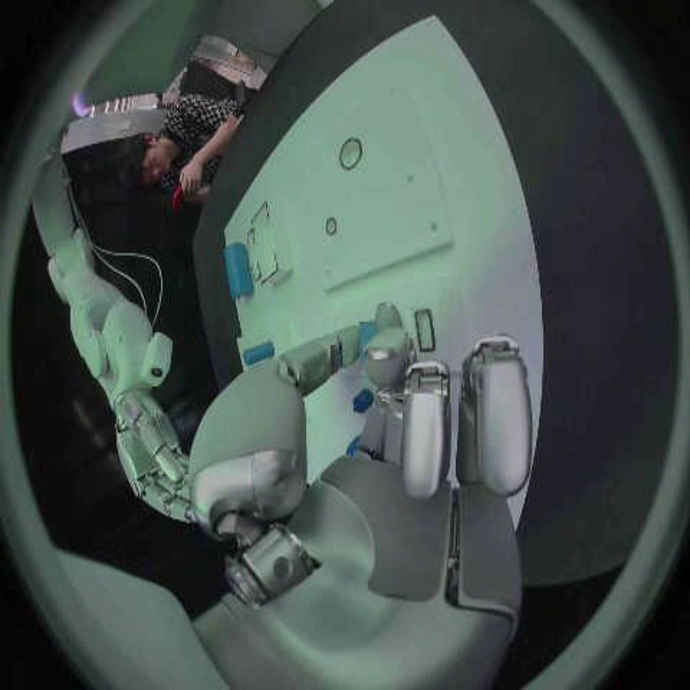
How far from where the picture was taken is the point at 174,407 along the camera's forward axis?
64.8 cm

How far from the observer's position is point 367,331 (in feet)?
0.43

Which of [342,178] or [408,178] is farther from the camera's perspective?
[342,178]

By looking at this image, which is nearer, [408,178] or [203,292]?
[408,178]

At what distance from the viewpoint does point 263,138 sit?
0.21 m

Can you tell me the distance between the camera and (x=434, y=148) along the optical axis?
0.10 meters

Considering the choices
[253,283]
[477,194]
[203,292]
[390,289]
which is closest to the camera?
[477,194]

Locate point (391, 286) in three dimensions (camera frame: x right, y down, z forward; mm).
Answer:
(32, -33, 136)

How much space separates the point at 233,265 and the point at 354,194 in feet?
0.62

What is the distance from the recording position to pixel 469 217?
9.7 cm

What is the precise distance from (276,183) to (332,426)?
0.781 feet

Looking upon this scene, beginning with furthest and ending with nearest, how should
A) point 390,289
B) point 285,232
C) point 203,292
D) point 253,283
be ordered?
point 203,292, point 253,283, point 285,232, point 390,289

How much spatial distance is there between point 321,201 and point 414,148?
8.7 cm

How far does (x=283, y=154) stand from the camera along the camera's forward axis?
0.597 ft

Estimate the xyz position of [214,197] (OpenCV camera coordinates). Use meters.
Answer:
(-0.310, -0.277, 0.348)

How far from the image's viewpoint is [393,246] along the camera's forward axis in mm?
125

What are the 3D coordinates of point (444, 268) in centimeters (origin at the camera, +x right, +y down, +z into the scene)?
(6.3, -3.9, 11.2)

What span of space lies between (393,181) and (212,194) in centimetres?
48.3

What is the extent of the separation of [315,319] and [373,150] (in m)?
0.13

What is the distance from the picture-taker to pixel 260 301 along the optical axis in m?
0.25

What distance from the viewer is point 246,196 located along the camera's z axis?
9.75 inches

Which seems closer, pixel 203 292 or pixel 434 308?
pixel 434 308

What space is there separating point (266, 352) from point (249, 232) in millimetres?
133
